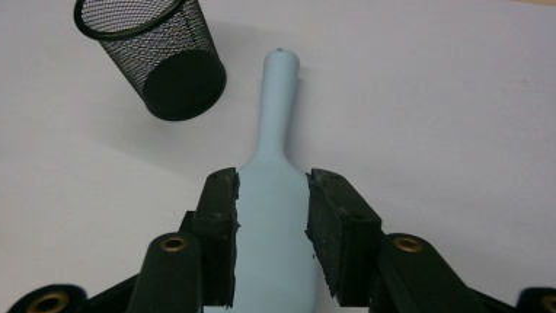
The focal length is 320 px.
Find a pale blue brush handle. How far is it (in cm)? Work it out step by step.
Pixel: (280, 73)
Opposite edges: (261, 103), (293, 107)
Size in the image = sqrt((293 - 261)^2 + (107 - 103)^2) = 32 px
Real size ≈ 2.4 cm
Depth = focal length * real size / size in the image = 320 * 2.4 / 32 = 24.0 cm
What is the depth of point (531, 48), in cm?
24.4
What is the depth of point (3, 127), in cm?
33.3
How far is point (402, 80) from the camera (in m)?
0.256
